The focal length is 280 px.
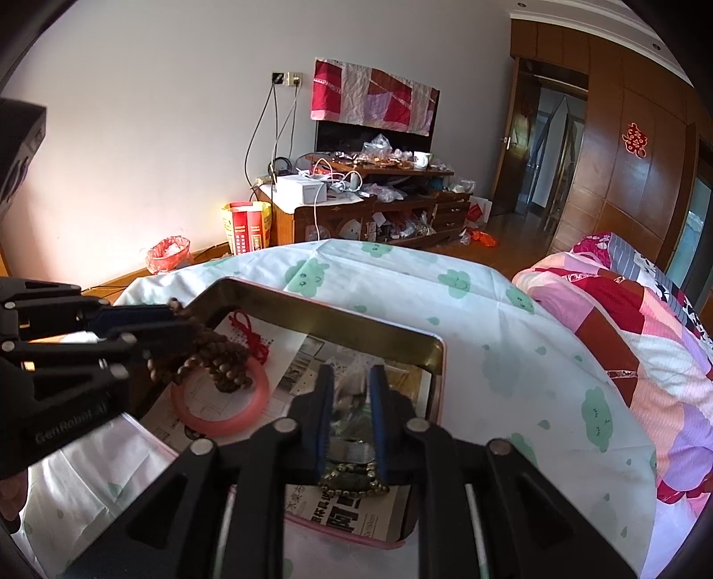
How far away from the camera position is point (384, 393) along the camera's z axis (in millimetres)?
88

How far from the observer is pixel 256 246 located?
1275mm

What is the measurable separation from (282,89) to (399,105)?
0.698m

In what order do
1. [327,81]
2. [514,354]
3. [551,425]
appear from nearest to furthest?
[551,425] → [514,354] → [327,81]

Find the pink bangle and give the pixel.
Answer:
(222, 414)

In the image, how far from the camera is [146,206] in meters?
1.043

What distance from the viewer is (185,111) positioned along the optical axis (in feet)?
2.901

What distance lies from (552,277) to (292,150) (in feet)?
4.508

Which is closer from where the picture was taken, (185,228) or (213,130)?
(213,130)

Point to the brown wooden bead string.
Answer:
(218, 360)

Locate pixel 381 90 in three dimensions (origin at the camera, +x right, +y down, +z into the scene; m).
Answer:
(0.190, -1.199, 1.186)

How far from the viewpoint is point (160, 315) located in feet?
0.465

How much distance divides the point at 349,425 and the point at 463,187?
188.8 cm

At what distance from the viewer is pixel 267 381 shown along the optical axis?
0.191 m

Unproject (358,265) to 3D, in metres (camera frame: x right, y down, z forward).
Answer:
(0.013, -0.046, 0.328)

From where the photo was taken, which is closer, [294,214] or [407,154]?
[294,214]

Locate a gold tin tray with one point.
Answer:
(338,321)

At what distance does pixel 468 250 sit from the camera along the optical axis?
1.896 metres

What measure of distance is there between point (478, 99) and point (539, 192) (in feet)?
9.383

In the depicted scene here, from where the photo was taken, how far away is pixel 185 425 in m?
0.155

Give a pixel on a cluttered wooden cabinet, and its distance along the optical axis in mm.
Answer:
[365, 209], 1308 mm
